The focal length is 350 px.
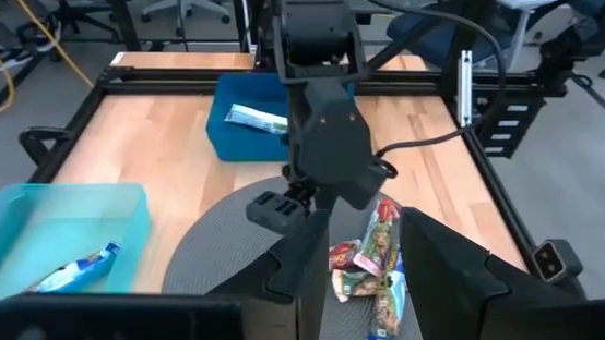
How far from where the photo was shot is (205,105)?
28.94 inches

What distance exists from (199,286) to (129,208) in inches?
6.41

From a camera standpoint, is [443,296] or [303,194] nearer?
[443,296]

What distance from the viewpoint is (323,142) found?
0.277 meters

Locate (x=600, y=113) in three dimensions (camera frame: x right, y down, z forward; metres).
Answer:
(1.883, -0.355, 2.110)

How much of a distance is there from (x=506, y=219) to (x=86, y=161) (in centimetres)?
69.5

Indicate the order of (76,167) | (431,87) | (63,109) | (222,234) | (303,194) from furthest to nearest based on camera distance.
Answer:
(63,109) > (431,87) > (76,167) > (222,234) > (303,194)

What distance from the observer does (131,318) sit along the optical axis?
37 mm

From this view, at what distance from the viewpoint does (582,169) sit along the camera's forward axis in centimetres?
176.6

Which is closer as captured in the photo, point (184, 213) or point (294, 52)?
point (294, 52)

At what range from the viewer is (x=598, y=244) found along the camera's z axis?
1449mm

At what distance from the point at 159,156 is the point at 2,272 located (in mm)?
259

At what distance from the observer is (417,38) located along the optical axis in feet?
2.180

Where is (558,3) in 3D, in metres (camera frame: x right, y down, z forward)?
(1.183, -0.770, 1.542)

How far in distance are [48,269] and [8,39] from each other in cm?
280.5

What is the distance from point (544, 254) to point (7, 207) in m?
0.724

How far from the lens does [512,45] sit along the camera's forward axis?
1606 millimetres

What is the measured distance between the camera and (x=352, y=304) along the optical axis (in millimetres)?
441

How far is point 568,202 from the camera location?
5.292 ft

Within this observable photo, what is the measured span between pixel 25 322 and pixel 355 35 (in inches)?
12.52

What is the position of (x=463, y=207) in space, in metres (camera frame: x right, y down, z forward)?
(0.259, 0.060, 0.555)

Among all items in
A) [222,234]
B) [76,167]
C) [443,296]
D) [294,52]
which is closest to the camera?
[443,296]

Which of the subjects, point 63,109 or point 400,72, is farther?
point 63,109
